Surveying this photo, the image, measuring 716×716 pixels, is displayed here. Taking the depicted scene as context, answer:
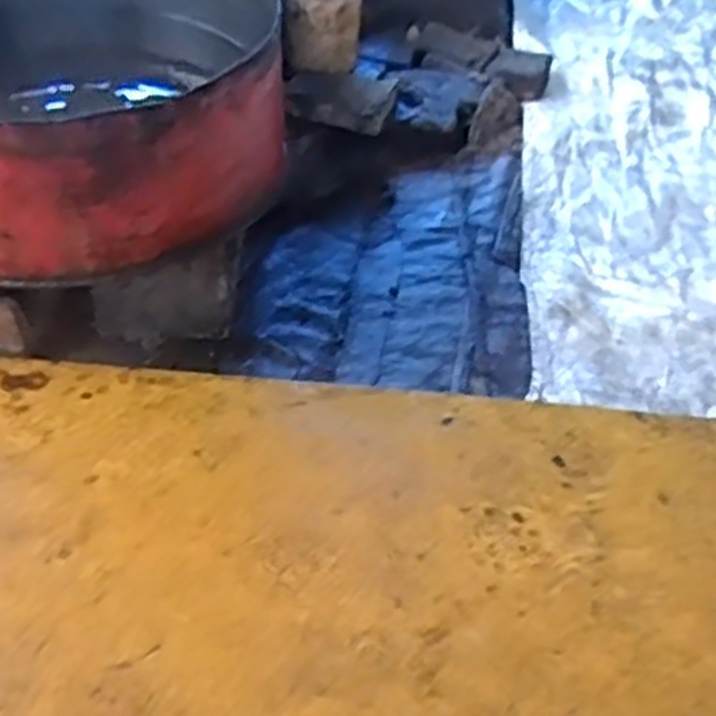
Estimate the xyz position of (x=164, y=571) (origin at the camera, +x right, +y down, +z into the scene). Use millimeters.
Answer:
(-212, 234, 948)

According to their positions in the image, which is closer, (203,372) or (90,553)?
(90,553)

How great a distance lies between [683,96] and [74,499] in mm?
1380

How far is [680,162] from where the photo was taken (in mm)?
1605

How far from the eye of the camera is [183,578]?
94.3cm

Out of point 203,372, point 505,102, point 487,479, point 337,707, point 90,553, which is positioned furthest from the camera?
point 505,102

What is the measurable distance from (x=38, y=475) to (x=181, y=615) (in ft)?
0.838

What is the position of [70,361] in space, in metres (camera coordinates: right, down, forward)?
(-0.381, 0.007, 1.177)

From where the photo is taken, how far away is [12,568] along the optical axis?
936 mm

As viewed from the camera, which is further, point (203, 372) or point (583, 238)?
point (583, 238)

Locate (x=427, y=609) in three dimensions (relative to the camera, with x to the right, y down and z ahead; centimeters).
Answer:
(7.5, 27.3, 93.6)

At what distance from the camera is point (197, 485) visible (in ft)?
3.393

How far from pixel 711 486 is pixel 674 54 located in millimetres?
1099

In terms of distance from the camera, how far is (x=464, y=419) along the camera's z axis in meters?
1.132

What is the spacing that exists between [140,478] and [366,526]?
10.79 inches

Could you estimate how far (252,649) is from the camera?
0.883 meters

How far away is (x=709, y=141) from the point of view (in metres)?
1.662

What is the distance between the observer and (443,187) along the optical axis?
59.34 inches

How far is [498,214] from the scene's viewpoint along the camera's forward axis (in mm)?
1456

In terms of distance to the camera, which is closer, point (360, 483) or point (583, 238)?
point (360, 483)

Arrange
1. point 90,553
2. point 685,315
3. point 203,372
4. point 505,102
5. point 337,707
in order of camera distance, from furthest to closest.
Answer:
point 505,102 > point 685,315 > point 203,372 > point 90,553 > point 337,707

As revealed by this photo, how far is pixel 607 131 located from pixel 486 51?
0.323 metres

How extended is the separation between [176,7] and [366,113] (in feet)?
1.191
